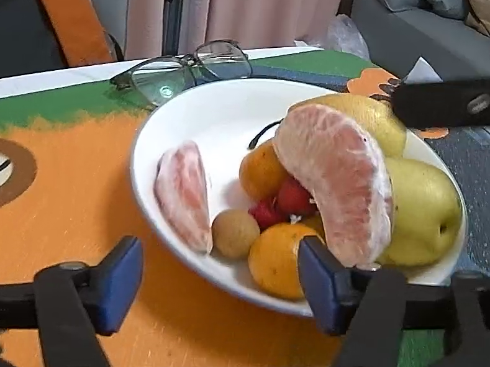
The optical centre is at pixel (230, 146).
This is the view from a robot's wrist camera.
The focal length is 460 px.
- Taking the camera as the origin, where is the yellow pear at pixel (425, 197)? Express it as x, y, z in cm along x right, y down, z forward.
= (10.3, 3.1, 21.7)
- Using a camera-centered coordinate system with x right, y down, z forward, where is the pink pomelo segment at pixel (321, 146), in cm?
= (5.1, 0.5, 23.1)
